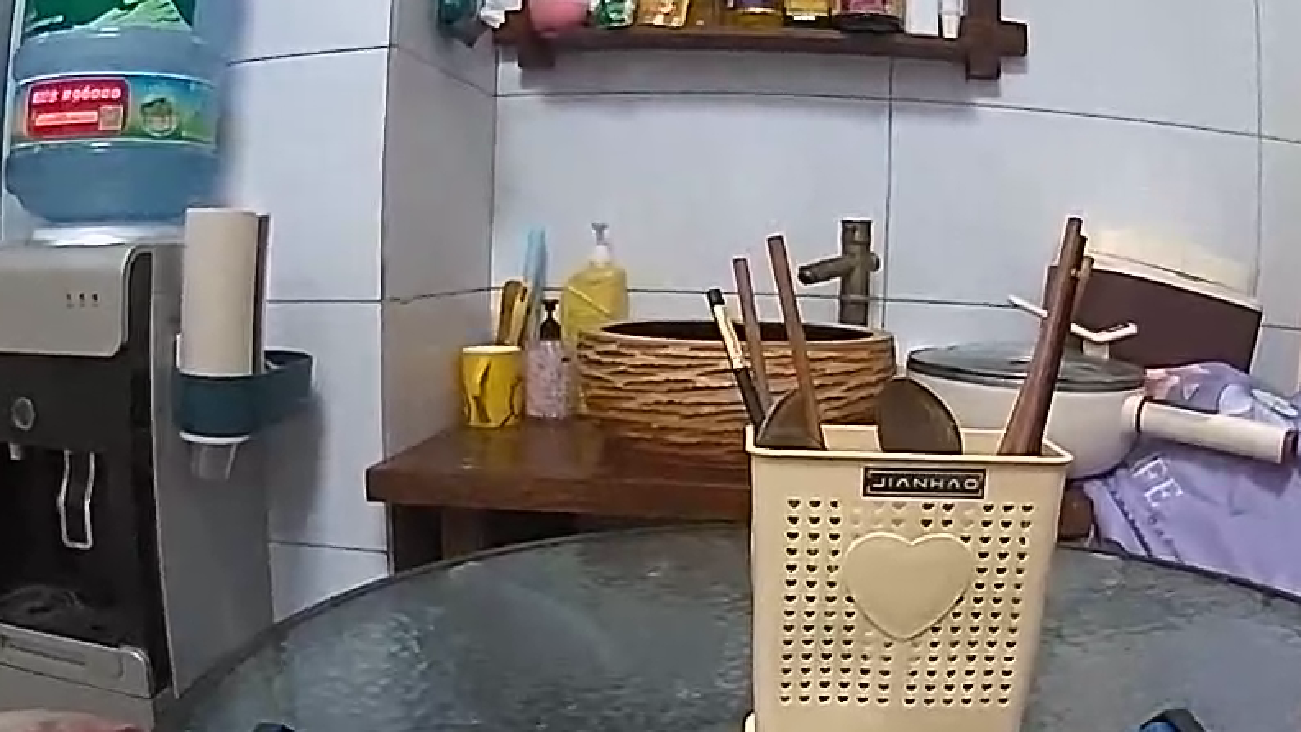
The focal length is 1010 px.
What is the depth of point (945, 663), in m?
0.44
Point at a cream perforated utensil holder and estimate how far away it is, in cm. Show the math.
Position in the image: (896, 571)
Edge pixels: (754, 600), (1044, 605)
Apparent size = sqrt((1044 - 754)**2 + (605 - 600)**2) = 290 px
Real size ~ 13.1 cm
Distance = focal length * real size / apparent size = 1010 * 13.1 / 290 = 45.6 cm
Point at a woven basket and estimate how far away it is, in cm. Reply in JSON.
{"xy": [660, 386], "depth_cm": 108.3}
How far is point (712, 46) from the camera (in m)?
1.39
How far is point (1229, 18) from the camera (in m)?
1.35
